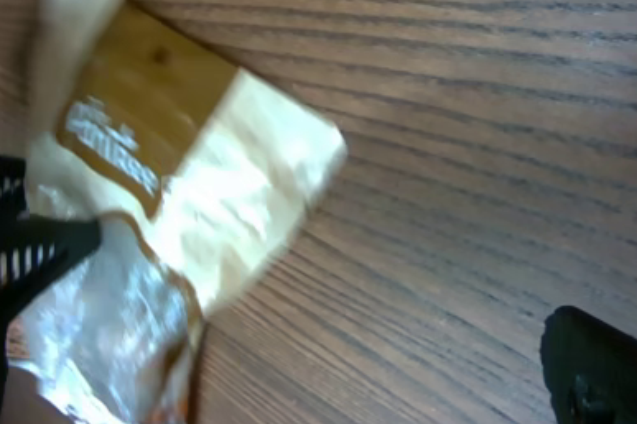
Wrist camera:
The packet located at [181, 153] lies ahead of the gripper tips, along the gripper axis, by 0.116 meters.
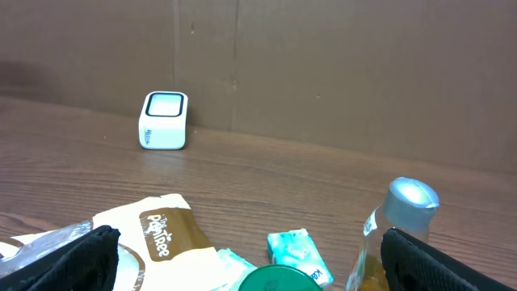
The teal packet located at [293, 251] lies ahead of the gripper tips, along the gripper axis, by 0.143 meters.
